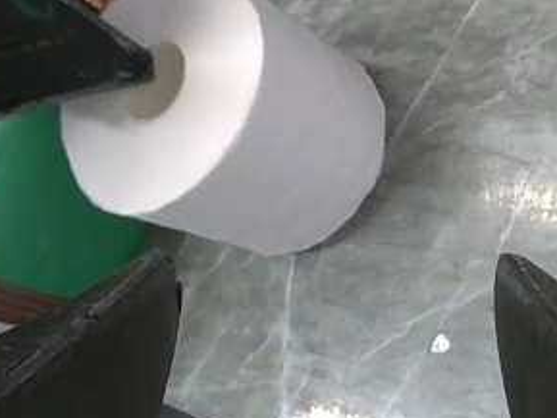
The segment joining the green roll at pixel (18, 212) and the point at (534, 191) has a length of 0.249 m.
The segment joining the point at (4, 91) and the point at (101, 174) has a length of 0.049 m.
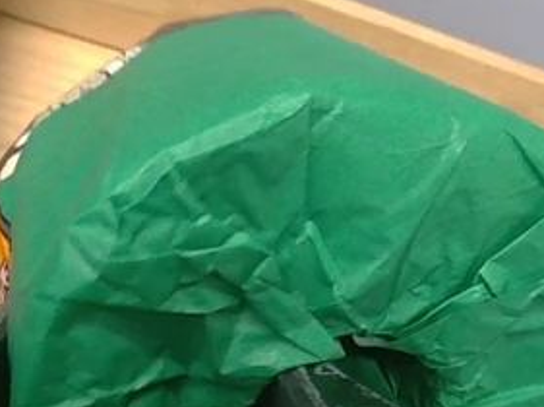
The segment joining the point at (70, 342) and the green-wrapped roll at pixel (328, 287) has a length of 0.037 m.
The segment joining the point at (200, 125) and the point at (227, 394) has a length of 0.039 m.
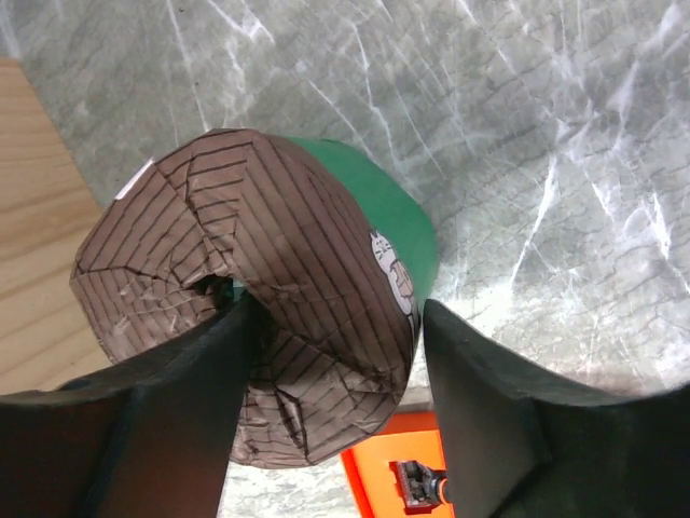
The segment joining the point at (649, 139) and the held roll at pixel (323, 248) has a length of 0.156 m.
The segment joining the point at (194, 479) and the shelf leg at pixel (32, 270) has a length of 0.189 m.
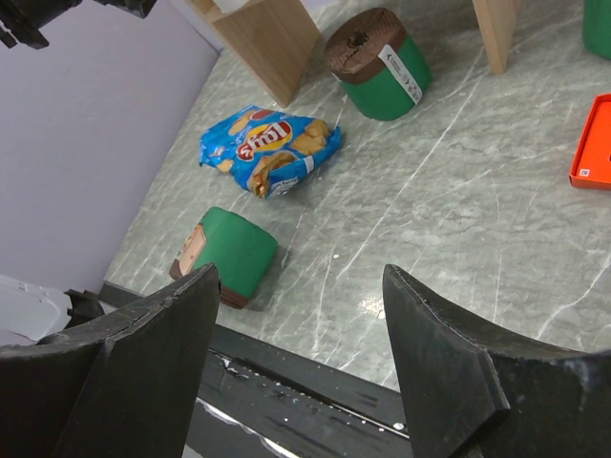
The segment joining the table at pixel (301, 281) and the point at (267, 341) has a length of 0.090 m.
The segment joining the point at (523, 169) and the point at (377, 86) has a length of 0.212 m.
